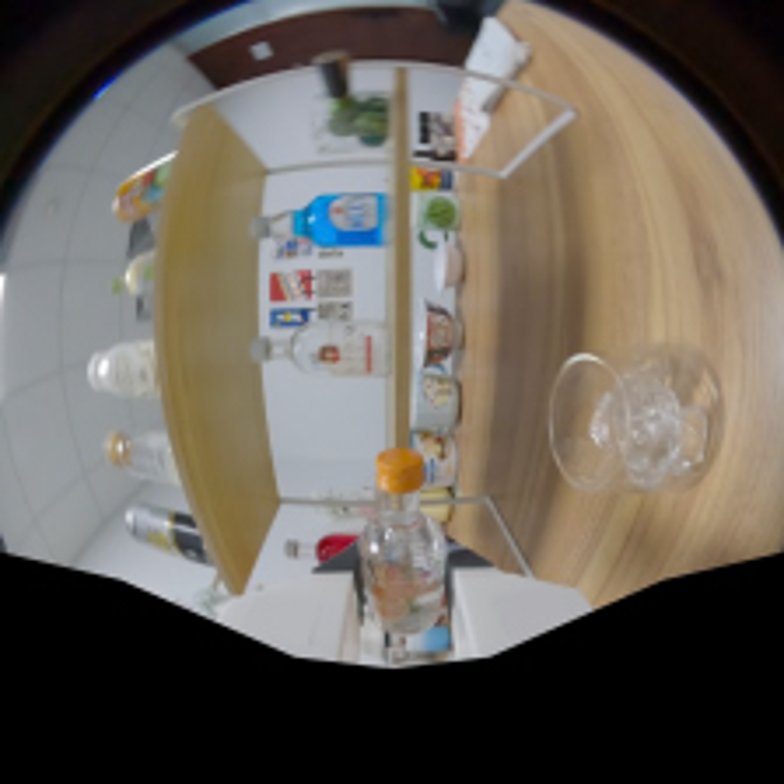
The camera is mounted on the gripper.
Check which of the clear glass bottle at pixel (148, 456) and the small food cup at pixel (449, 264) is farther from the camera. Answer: From the camera's viewpoint, the farther of the clear glass bottle at pixel (148, 456) and the small food cup at pixel (449, 264) is the small food cup.
